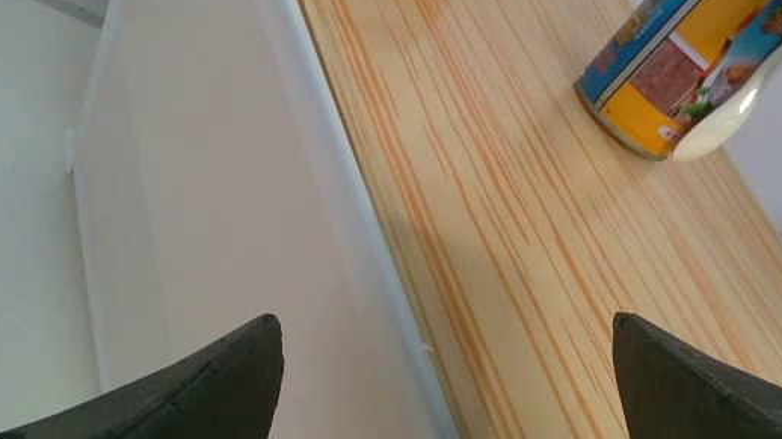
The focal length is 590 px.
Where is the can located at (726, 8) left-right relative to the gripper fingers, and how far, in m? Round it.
right: 0.12 m
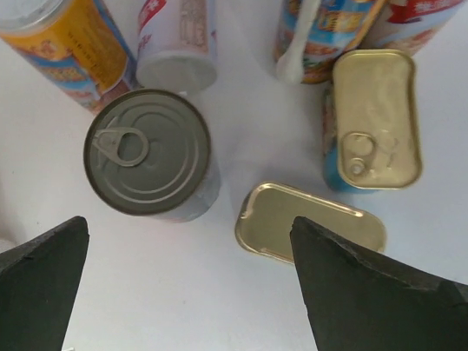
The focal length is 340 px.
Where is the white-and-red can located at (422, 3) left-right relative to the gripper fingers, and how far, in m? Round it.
right: 0.15 m
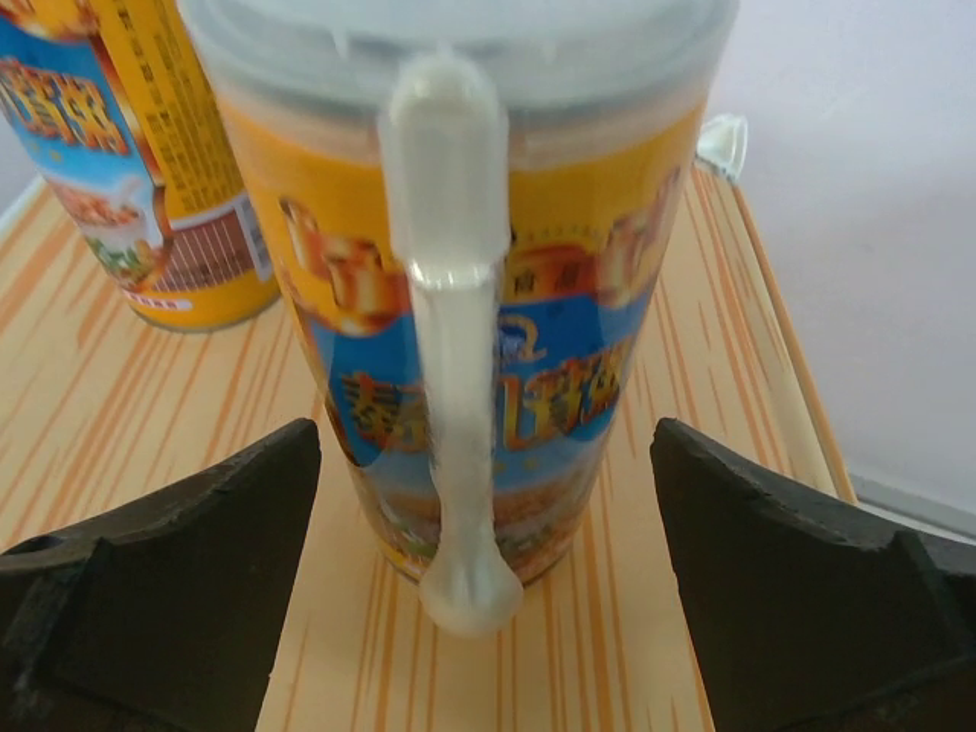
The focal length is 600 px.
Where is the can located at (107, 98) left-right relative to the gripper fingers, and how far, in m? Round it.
left: 0.09 m
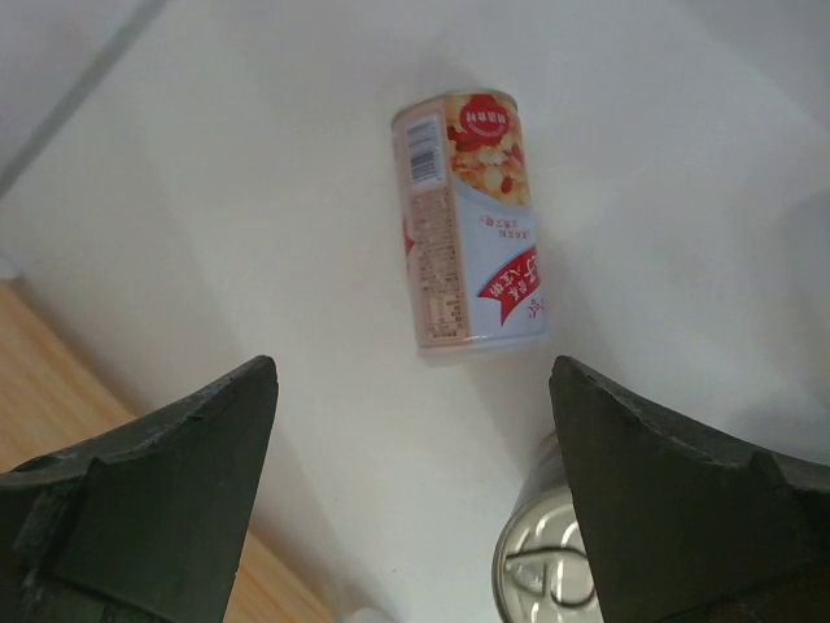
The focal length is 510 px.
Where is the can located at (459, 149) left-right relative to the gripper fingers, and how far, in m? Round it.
right: 0.02 m
